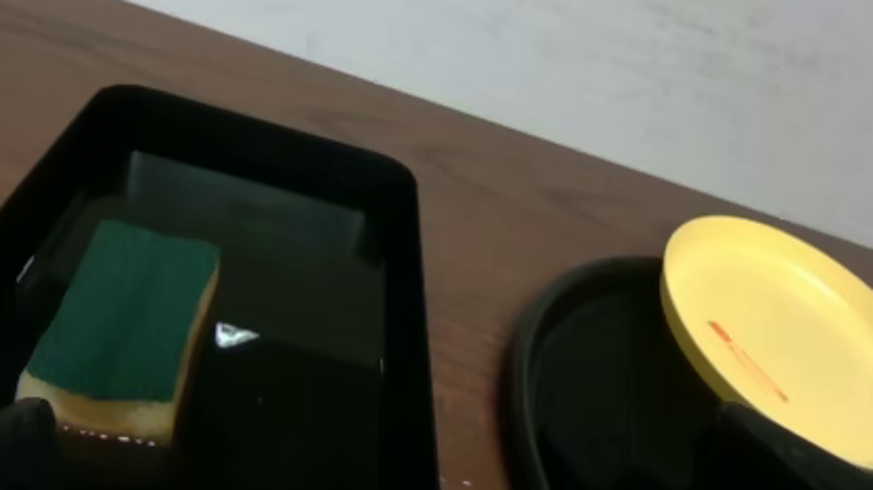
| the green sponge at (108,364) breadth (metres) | 0.054 |
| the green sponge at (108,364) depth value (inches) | 10.0 |
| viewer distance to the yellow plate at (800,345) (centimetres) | 43.7 |
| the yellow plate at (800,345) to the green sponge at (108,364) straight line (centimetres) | 41.5 |
